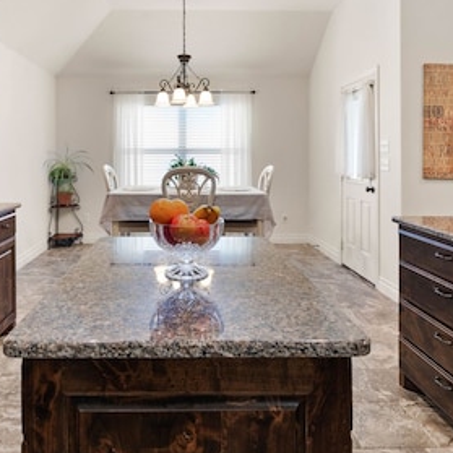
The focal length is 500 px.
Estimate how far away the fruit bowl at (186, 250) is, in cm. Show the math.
Opposite edges: (150, 224), (223, 224)
Physical span ≈ 19.2 cm
Span in pixels = 223 - 150 = 73 px
Distance from the camera = focal length * physical span / span in pixels = 500 * 19.2 / 73 = 131.5 cm
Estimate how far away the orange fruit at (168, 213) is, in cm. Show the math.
Opposite edges: (148, 211), (189, 211)
Physical span ≈ 10.6 cm
Span in pixels = 189 - 148 = 41 px
Distance from the camera = focal length * physical span / span in pixels = 500 * 10.6 / 41 = 129.3 cm
